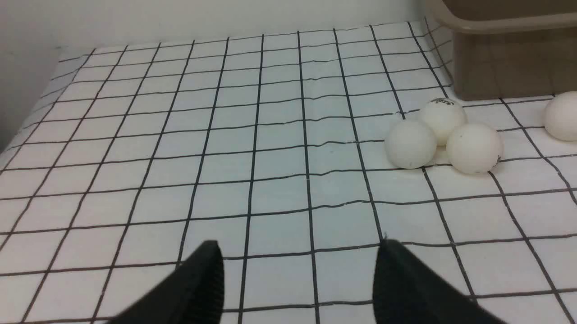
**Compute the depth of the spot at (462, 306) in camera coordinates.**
0.080 m

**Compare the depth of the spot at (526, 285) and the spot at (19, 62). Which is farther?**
the spot at (19, 62)

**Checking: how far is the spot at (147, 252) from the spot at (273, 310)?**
0.105 m

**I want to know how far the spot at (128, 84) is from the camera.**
0.482 m

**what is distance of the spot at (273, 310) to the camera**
0.252 m

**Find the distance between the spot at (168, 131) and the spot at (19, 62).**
0.341 m

